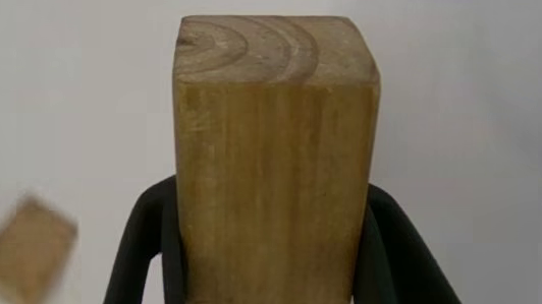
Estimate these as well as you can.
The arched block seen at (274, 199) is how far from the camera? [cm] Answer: 10.2 cm, roughly.
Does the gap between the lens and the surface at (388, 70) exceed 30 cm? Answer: No.
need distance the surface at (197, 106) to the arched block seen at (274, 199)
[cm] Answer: 1.9 cm or so.
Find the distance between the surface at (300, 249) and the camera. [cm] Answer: Close to 10.6 cm.
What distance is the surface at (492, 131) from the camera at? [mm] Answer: About 224 mm.
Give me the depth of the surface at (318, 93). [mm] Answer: That's 95 mm.
